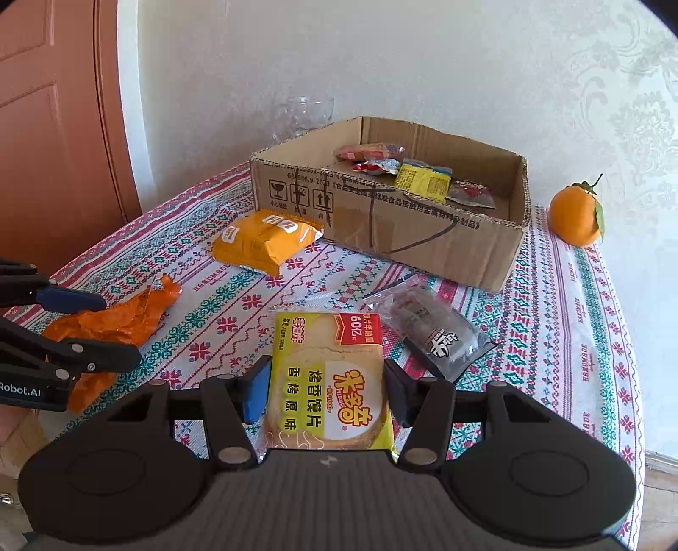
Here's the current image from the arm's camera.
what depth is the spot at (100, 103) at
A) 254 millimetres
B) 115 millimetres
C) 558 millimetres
C
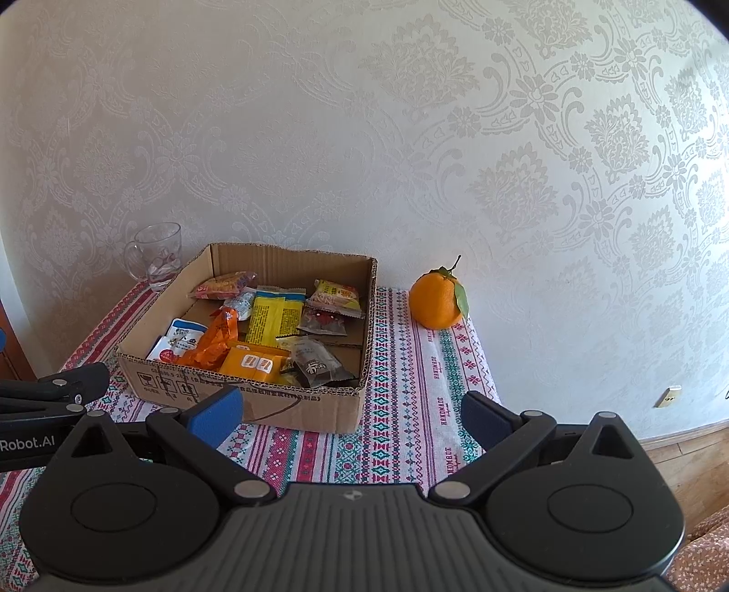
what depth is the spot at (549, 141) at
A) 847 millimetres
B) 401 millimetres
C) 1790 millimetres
B
